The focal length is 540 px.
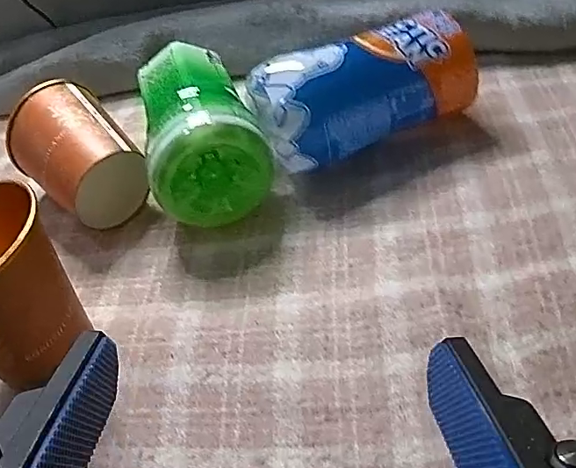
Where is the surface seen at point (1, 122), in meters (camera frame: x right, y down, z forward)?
(-0.255, -0.097, 0.427)

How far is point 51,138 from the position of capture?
0.28m

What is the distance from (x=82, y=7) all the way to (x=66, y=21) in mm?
23

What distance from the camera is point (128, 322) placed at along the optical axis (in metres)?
0.25

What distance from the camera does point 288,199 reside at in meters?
0.29

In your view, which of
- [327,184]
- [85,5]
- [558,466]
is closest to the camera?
[558,466]

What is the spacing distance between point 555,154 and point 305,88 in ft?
0.48

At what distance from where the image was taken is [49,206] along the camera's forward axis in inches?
13.00

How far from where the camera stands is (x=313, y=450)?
0.19 m

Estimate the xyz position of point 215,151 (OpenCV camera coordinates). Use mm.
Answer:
(-35, -40, 258)

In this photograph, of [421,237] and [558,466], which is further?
[421,237]

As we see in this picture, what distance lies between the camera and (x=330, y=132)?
27.0 cm

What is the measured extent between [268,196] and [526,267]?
0.14 metres

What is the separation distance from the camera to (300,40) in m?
0.37

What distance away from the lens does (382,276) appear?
0.25 m

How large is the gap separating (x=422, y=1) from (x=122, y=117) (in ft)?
0.77

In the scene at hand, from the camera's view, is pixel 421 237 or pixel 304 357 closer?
pixel 304 357

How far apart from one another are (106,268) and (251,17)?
0.21 m

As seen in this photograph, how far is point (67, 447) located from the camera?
0.08 metres

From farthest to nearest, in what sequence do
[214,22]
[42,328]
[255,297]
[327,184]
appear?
[214,22] > [327,184] > [255,297] > [42,328]

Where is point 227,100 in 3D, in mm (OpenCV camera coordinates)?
(-31, -68, 271)

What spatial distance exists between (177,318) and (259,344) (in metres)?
0.04

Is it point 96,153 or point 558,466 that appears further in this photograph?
point 96,153
